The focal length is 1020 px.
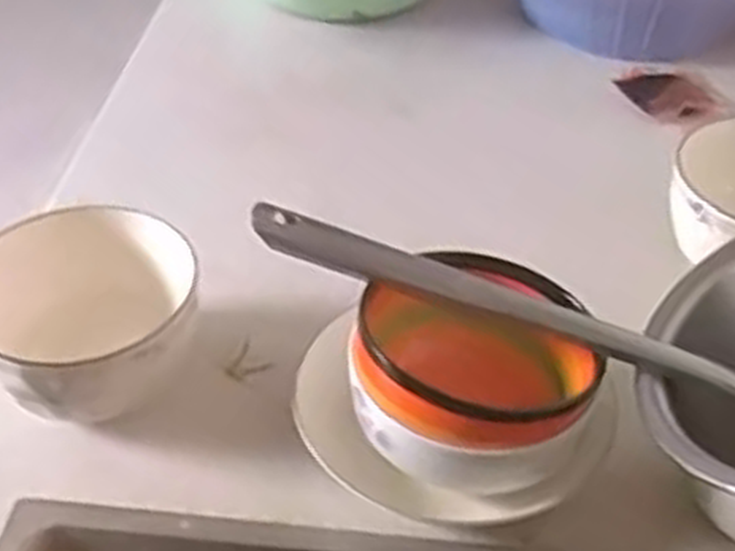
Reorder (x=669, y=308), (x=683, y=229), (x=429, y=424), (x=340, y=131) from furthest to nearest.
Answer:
(x=340, y=131) → (x=683, y=229) → (x=669, y=308) → (x=429, y=424)

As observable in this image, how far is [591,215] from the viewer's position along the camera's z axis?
30.80 inches

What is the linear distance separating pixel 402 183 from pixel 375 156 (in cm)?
3.2

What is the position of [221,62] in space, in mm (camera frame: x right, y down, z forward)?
(-124, -181, 868)

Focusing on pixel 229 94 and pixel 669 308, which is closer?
pixel 669 308

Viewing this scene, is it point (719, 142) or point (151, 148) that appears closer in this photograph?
point (719, 142)

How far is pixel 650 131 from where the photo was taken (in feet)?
2.673

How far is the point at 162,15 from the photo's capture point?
887 millimetres

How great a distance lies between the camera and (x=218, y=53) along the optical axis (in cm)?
87.5

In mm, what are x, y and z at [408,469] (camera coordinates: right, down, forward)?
(21, 97, 514)

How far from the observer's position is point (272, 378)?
59.9 cm

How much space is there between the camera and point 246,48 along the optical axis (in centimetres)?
88.4

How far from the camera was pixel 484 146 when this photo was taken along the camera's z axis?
84.9 cm

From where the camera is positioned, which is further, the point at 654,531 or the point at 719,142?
the point at 719,142

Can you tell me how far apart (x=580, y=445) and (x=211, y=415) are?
0.662 ft

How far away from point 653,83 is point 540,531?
1.487ft

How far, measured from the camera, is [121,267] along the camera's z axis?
609 millimetres

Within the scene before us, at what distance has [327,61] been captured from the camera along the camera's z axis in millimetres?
903

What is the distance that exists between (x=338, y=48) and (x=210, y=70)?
123 millimetres

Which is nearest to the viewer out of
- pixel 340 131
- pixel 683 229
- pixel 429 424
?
pixel 429 424

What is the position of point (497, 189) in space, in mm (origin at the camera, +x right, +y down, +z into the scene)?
(103, -68, 811)

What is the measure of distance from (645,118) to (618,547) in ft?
1.345

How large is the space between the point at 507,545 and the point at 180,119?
508 millimetres
